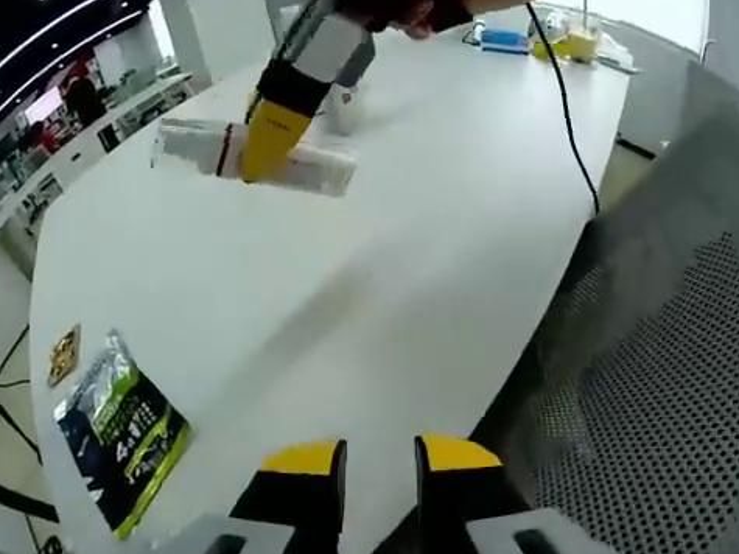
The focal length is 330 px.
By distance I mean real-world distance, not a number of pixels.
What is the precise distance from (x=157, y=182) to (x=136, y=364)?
0.34 metres

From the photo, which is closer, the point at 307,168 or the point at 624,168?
the point at 307,168

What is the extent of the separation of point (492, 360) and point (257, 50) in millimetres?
3275

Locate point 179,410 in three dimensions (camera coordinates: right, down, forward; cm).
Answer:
(-12.8, 8.8, 18.1)

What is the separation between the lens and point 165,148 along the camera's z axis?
0.16 metres

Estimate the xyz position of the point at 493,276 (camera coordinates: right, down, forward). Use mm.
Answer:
(88, -1, 221)

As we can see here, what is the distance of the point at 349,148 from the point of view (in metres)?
0.37

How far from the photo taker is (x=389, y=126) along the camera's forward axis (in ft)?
1.32

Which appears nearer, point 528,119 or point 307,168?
point 307,168

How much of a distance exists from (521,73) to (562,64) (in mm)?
242

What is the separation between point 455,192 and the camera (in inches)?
11.38

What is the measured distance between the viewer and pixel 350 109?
1.227ft

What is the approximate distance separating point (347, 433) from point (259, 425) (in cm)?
5.4

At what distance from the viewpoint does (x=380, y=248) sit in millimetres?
254

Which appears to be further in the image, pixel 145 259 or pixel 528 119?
pixel 528 119

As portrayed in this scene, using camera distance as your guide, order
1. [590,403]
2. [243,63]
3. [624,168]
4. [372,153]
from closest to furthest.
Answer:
[590,403], [372,153], [624,168], [243,63]

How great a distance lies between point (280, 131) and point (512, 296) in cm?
17.7

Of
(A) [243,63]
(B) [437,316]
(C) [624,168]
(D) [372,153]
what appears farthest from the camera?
(A) [243,63]

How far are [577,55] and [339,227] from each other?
2.956ft

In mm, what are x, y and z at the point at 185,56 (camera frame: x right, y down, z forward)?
(-1702, -2049, 2187)

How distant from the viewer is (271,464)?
0.272 feet

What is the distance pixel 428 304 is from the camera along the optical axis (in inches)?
8.42

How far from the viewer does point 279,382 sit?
190mm
